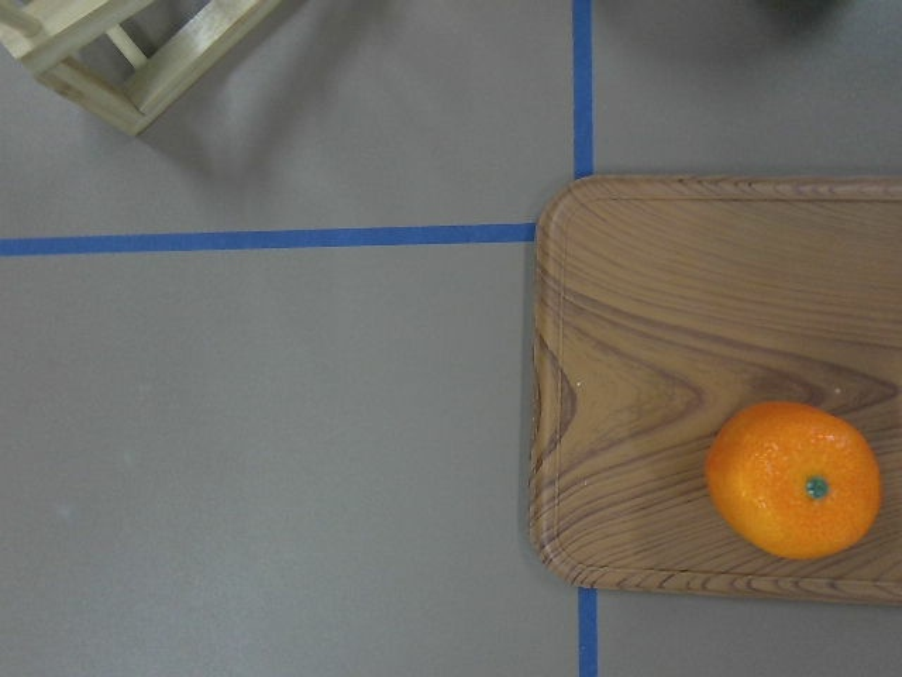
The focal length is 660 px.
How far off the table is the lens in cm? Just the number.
35.7
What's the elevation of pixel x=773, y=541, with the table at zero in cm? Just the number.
5.7
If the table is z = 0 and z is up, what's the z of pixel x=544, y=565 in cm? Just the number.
0.0
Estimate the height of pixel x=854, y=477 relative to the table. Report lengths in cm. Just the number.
5.9
